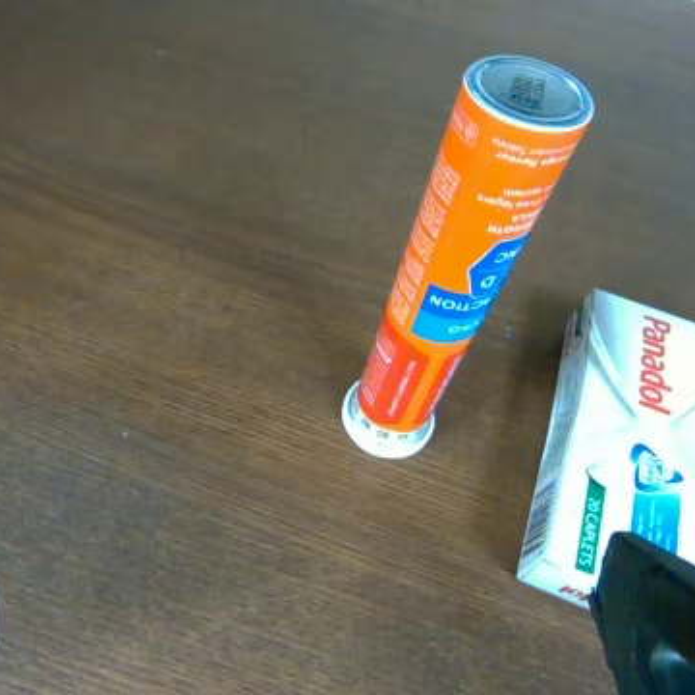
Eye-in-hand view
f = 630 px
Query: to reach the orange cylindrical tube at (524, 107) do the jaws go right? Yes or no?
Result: yes
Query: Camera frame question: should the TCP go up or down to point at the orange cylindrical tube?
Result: up
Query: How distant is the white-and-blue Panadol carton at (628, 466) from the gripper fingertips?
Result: 15.6 centimetres
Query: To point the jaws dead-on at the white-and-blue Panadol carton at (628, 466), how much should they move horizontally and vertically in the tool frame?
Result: right by 10.9 centimetres, down by 5.4 centimetres
